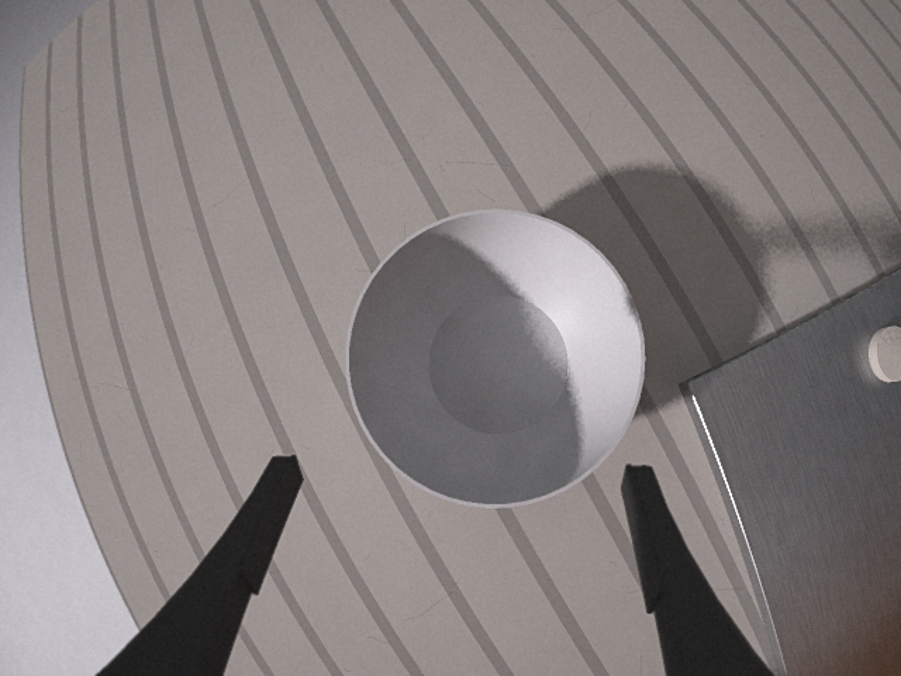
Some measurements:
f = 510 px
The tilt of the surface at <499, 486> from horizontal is 68 degrees.
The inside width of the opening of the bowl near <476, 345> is 96 mm.
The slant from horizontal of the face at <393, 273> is 79 degrees.
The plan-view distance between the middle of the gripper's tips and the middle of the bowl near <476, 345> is 32 mm.
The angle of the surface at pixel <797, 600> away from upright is 90 degrees.
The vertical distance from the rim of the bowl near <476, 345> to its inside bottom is 38 mm.
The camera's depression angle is 79 degrees.
